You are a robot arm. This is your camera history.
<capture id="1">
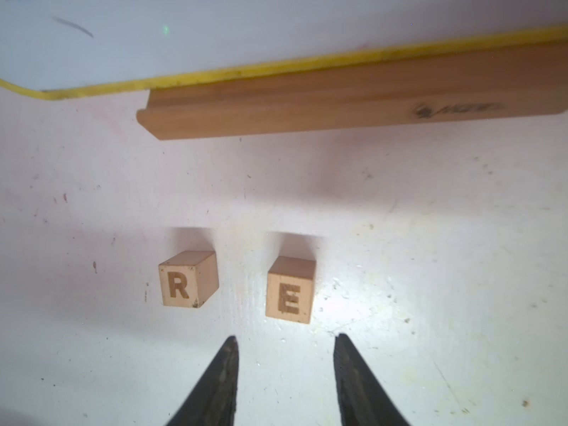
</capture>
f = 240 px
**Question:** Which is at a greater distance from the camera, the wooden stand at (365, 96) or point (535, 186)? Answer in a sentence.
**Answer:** Given the wooden stand at (365, 96) and point (535, 186), the farther one from the lens is point (535, 186).

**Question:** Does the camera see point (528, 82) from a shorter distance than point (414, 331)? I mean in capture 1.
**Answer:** yes

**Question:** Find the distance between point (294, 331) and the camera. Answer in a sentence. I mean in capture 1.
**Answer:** In camera coordinates, point (294, 331) has a depth of 0.188 m.

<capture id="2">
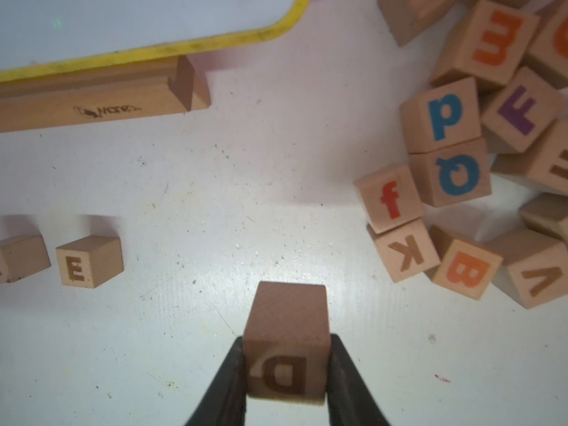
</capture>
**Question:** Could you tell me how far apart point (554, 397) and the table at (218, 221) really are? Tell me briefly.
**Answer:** Straight-line distance, point (554, 397) to the table at (218, 221): 0.289 m.

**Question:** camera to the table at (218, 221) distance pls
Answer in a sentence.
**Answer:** From the lens, the table at (218, 221) is about 0.194 m away.

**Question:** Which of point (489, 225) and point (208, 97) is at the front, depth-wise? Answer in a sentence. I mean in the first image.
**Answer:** Out of point (489, 225) and point (208, 97), closest to the camera is point (208, 97).

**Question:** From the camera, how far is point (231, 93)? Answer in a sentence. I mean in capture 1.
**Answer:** Point (231, 93) sits 0.116 m from the camera.

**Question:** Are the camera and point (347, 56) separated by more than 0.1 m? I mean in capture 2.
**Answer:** yes

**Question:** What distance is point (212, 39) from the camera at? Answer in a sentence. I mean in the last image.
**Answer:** The camera sees point (212, 39) at a depth of 0.117 m.

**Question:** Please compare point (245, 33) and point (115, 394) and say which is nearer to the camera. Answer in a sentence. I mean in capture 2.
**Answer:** Looking at point (245, 33) and point (115, 394), the camera sits closer to point (245, 33).

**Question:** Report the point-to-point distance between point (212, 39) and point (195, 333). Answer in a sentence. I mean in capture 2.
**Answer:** Between point (212, 39) and point (195, 333), the distance is 0.215 m.

